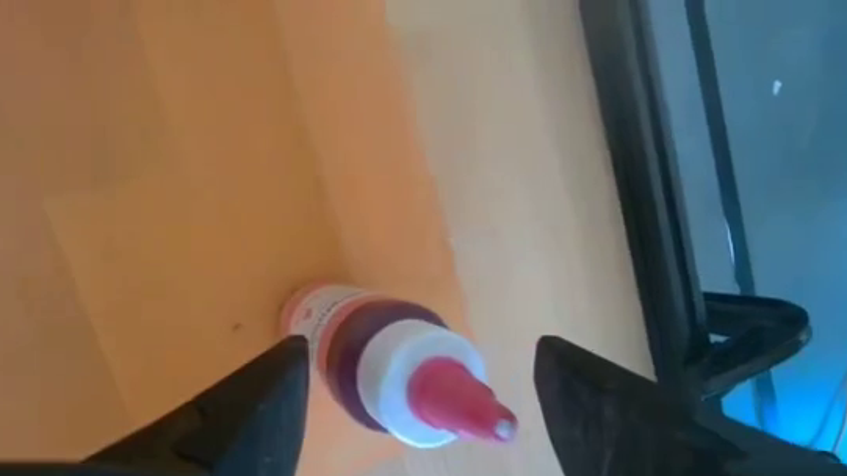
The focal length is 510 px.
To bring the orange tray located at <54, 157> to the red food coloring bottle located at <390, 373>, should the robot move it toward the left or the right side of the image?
right
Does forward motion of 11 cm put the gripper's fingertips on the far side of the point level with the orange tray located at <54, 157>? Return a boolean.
true
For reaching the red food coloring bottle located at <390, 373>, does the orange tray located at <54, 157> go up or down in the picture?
down
